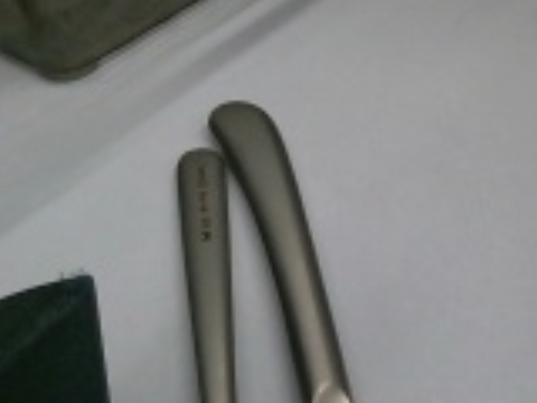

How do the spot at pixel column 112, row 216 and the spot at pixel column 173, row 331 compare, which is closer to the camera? The spot at pixel column 173, row 331
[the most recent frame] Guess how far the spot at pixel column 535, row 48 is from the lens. Approximately 26.3 centimeters
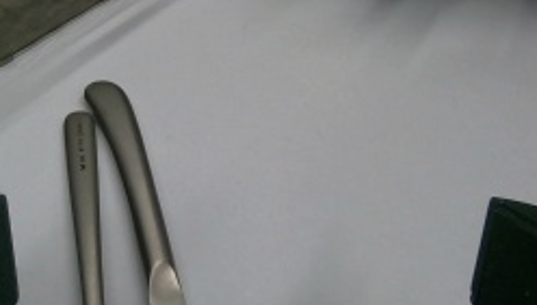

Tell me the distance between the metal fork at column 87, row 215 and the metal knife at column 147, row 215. Approximately 2.2 centimeters
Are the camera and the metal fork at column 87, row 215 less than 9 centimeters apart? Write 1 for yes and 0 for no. 0
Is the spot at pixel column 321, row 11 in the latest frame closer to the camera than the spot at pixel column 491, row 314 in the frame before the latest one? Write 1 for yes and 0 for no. 0
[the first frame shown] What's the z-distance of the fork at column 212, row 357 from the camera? Approximately 16.3 centimeters
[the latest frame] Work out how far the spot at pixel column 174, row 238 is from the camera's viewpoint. Approximately 16.8 centimeters
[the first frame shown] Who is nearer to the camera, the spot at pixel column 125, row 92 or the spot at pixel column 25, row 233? The spot at pixel column 25, row 233
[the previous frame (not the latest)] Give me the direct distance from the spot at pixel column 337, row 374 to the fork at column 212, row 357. Approximately 2.8 centimeters
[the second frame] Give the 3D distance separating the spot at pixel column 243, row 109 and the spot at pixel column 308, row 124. Approximately 3.2 centimeters
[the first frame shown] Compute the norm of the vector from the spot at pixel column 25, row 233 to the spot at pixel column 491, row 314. Approximately 12.1 centimeters
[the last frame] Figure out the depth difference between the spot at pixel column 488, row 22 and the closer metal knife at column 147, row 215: Approximately 17.1 centimeters
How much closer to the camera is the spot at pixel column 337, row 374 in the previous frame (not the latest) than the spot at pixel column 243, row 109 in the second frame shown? 6.9 centimeters
